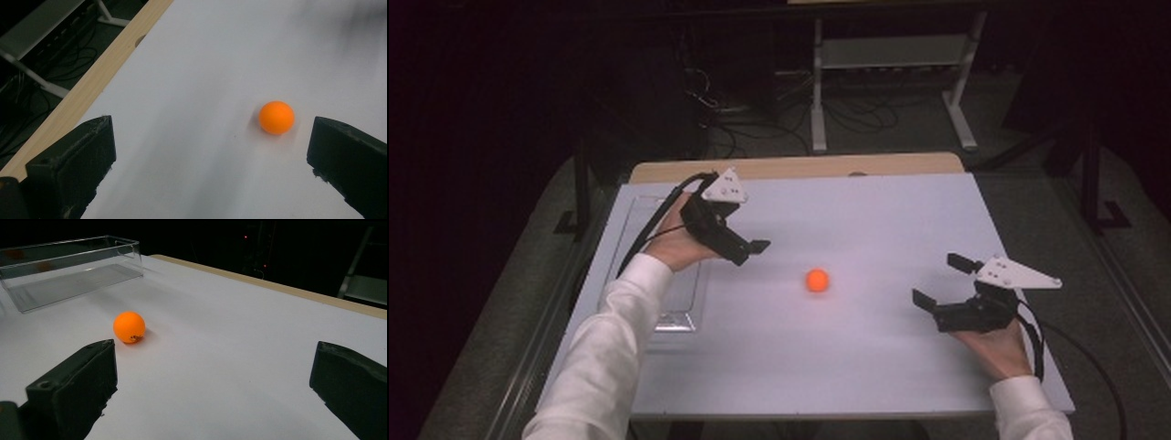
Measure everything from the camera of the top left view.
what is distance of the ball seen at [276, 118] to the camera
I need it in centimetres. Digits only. 22.5
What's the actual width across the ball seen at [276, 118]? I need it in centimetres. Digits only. 4.1
